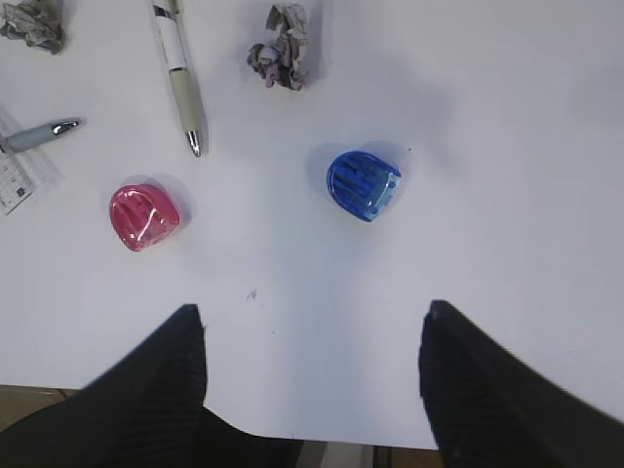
If you want to line up with the pink pencil sharpener at <143, 214>, is it a left or a right move? -> Left.
How far does the hand need to go straight ahead to be even with the white pen at <187, 99>? Round it. -> 20 cm.
Robot, how far forward along the approach axis is the pink pencil sharpener at <143, 214> from your fingertips? Round it. -> 18 cm.
how should the end effector move to reach the small paper scrap at <276, 60>, relative to itself
Round it. -> Left 2 cm, up 4 cm and forward 19 cm.
pointing at the white pen at <187, 99>: required horizontal and vertical move
Round it. -> Left 7 cm and up 1 cm.
Tell me whether the blue pencil sharpener at <363, 182> is left or right of the end effector. -> Right.
